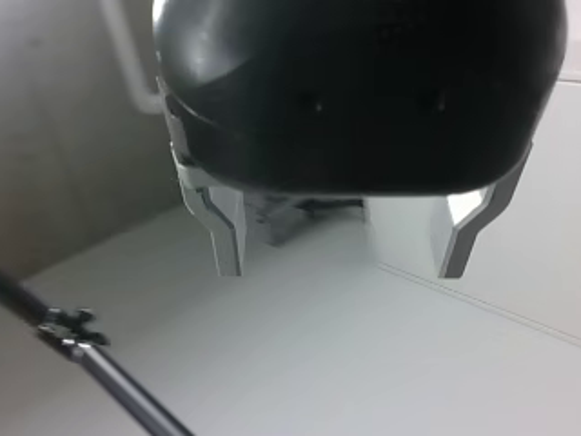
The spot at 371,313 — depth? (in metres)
The camera is 1.647 m from the spot at 371,313.
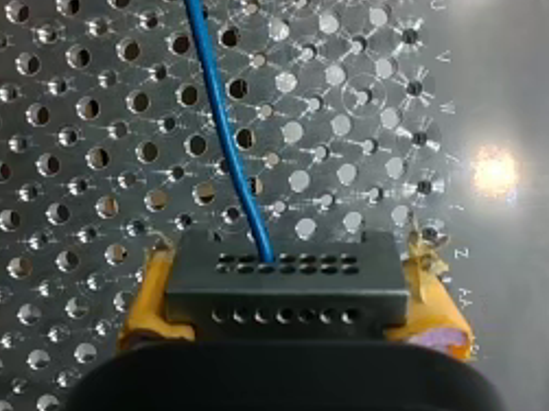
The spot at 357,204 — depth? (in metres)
The camera is 0.285 m from the spot at 357,204.
